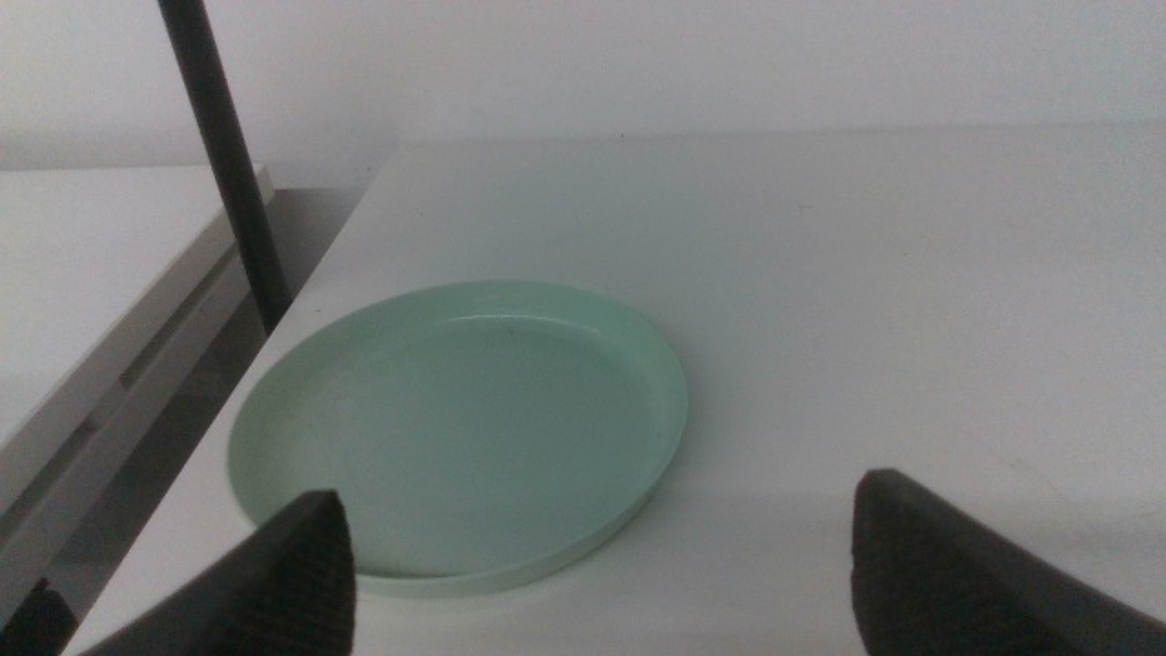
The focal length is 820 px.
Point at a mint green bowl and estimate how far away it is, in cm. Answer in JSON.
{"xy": [480, 407], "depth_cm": 36.6}
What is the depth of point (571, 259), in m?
0.48
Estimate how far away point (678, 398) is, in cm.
34.9
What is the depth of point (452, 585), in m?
0.27
